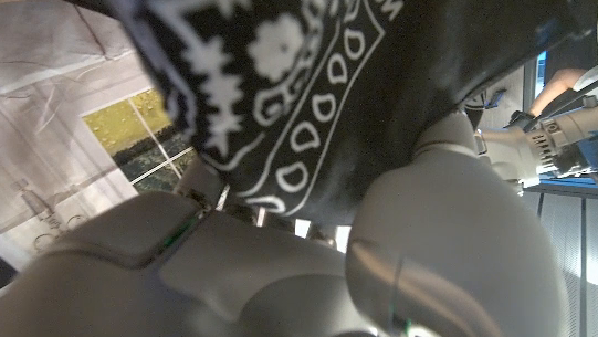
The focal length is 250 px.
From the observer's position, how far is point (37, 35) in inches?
15.49

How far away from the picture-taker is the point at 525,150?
0.26 m

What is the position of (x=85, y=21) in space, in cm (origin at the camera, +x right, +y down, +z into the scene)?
(-35.1, -22.5, 42.4)

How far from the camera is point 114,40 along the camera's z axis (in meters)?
0.45

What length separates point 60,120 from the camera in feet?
1.35

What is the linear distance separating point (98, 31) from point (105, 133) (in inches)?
6.24

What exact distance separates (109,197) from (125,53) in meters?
0.24

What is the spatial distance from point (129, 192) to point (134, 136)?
9.8cm

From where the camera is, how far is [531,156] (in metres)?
0.25

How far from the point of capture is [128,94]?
1.527ft

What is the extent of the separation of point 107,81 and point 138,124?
0.08m

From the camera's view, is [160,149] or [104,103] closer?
[104,103]

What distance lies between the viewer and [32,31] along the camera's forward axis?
1.282 feet

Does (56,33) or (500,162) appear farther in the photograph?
(56,33)

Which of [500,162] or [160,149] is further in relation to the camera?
[160,149]

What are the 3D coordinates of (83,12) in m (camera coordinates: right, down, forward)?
(-0.353, -0.237, 0.421)

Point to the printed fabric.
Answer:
(316, 73)

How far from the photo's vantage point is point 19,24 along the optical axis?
0.38m
